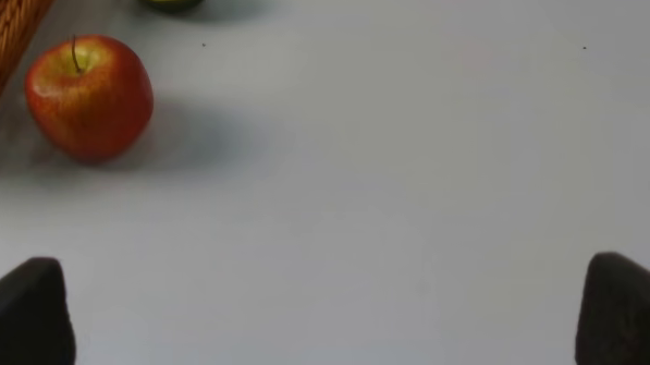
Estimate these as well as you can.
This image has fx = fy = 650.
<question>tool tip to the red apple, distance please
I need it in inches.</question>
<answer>around 12.9 inches</answer>
